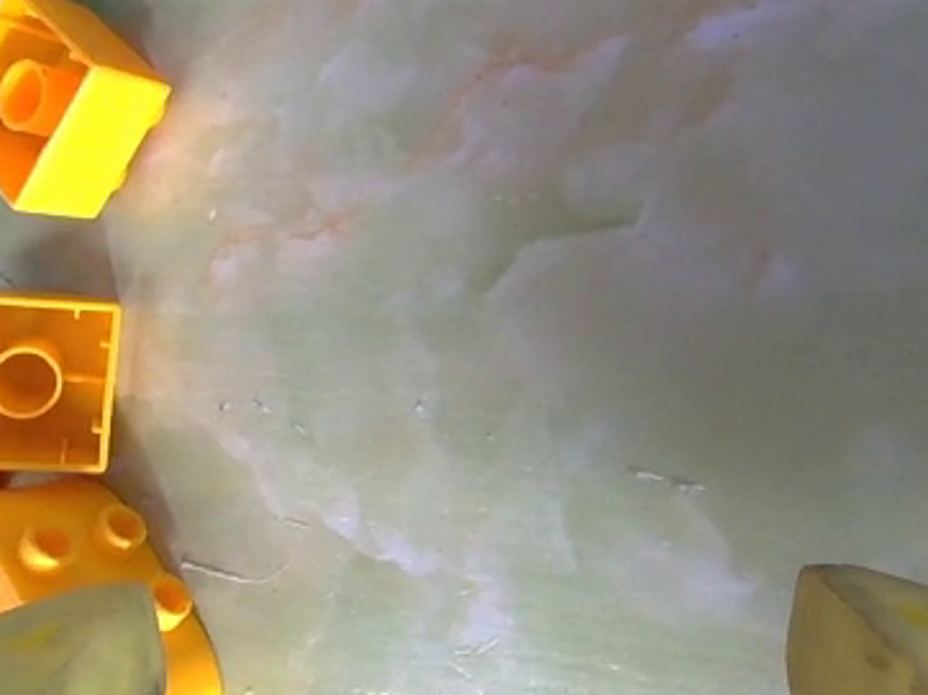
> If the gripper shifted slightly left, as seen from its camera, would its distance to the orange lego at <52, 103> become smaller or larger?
Smaller
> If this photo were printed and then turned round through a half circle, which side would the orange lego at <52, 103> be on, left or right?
Right
